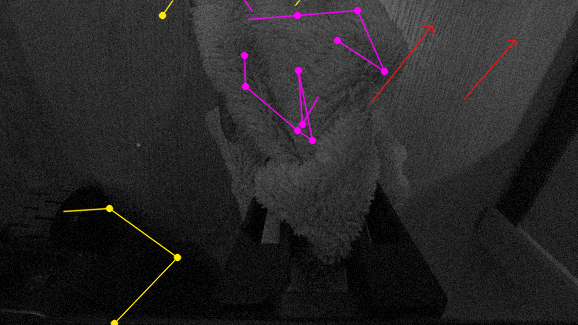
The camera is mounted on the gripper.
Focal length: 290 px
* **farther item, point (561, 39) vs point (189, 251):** point (189, 251)
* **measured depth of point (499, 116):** 37.7 centimeters
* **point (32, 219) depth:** 35.8 centimeters
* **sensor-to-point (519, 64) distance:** 35.2 centimeters
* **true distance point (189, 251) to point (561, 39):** 58.5 centimeters
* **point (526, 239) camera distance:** 38.1 centimeters
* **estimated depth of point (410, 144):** 39.2 centimeters
